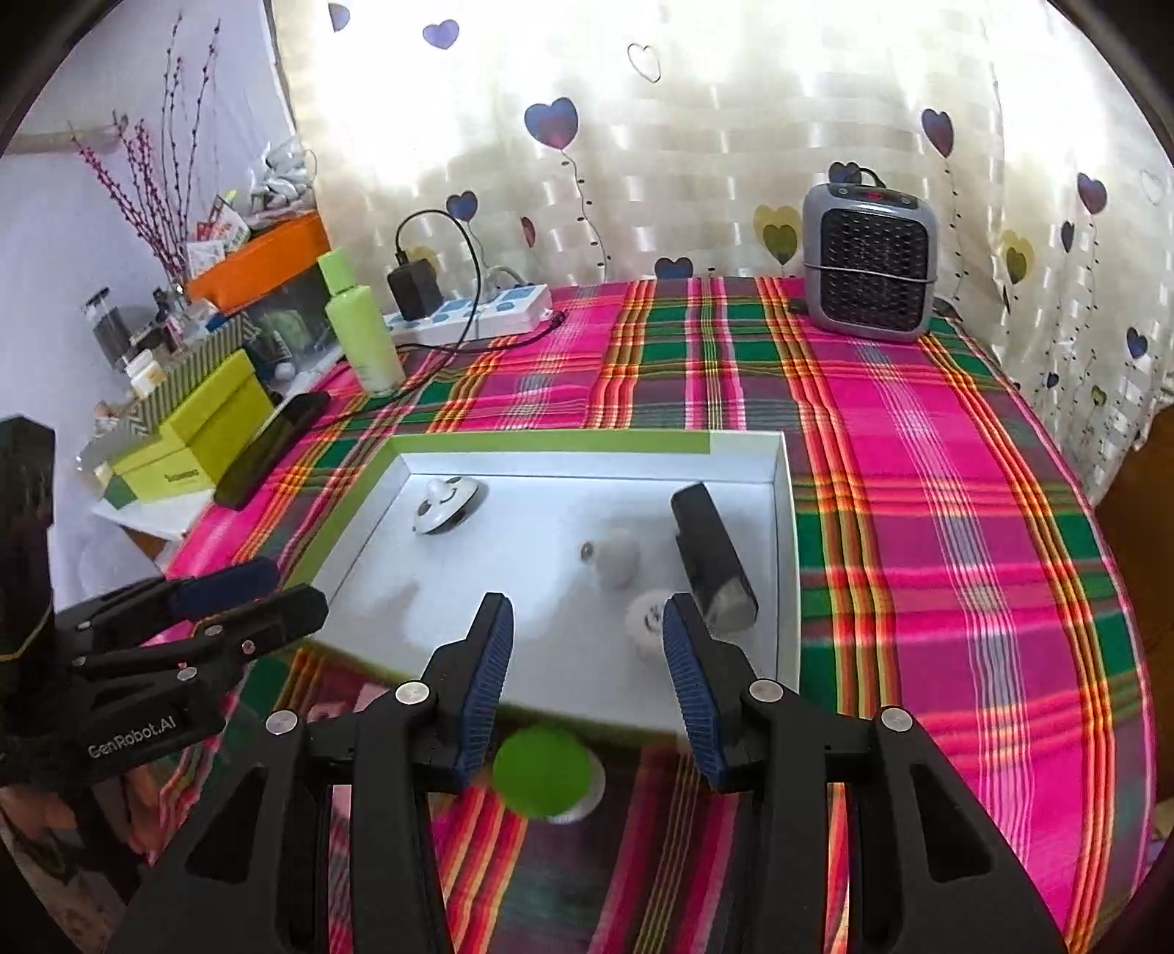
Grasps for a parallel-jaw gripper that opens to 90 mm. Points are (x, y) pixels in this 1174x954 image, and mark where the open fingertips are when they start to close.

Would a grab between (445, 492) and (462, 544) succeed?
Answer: Yes

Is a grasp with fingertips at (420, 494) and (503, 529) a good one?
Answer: Yes

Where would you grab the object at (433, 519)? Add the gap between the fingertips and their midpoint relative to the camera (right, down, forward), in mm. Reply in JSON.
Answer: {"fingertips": [[390, 535], [522, 493]], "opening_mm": 85, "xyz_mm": [-76, 13, 253]}

